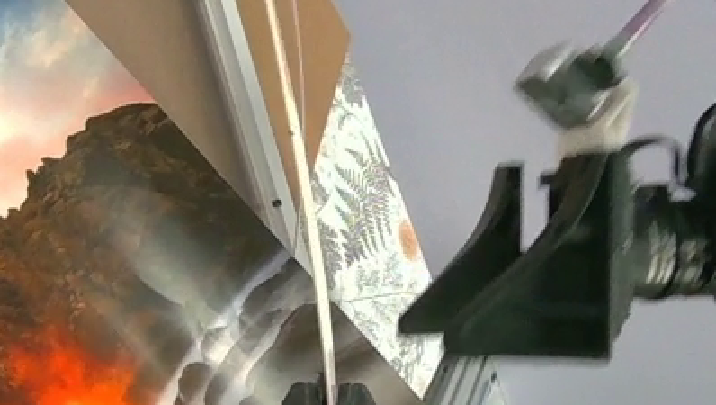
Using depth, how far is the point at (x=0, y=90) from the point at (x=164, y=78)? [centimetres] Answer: Approximately 16 cm.
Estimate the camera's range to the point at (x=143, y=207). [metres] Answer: It's roughly 0.36 m from the lens.
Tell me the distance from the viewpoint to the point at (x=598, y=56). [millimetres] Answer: Roughly 411 mm.
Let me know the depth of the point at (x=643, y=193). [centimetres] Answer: The depth is 41 cm.
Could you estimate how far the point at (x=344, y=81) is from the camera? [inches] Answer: About 29 in.
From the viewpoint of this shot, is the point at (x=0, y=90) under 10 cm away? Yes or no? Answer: No.
